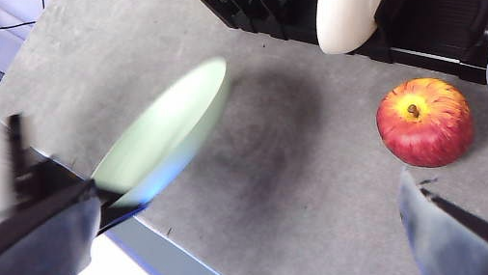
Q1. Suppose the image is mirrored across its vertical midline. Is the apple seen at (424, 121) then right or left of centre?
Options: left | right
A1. left

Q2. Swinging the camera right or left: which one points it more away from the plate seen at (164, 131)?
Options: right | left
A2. right

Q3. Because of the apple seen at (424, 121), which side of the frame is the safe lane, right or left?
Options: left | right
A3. left

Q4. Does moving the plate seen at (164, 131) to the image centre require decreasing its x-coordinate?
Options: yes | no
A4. no

